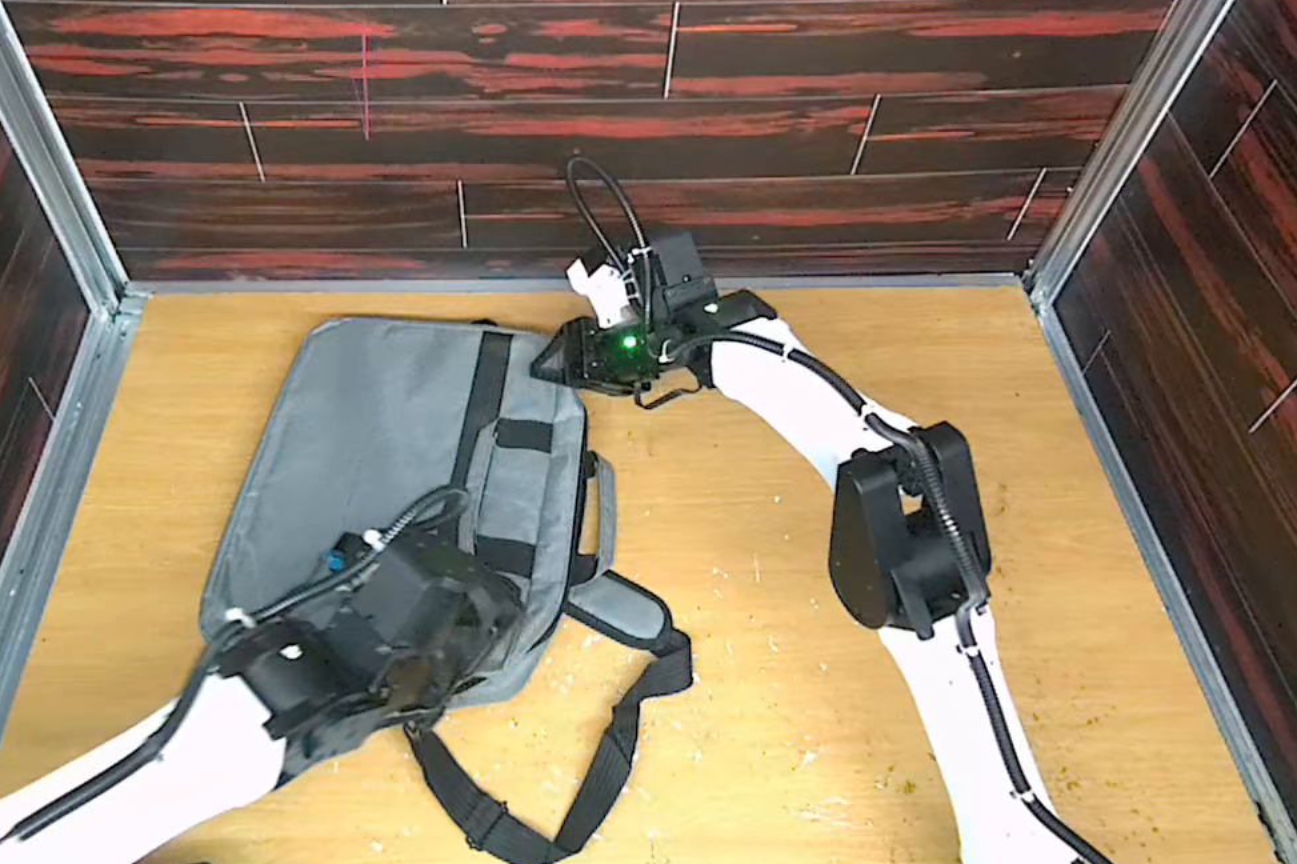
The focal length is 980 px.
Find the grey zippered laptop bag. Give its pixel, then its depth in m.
(327, 420), 1.032 m
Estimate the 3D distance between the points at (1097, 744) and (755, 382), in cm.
47.7
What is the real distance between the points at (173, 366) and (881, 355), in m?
0.830
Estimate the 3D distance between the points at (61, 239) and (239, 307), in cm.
21.6
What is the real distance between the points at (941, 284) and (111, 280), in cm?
105.6
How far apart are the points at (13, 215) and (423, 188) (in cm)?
44.9
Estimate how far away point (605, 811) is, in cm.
81.4
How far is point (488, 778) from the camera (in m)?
0.858
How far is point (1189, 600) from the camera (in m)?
1.006
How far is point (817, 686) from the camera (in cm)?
91.0
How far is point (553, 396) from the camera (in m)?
1.028
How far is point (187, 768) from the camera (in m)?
0.502
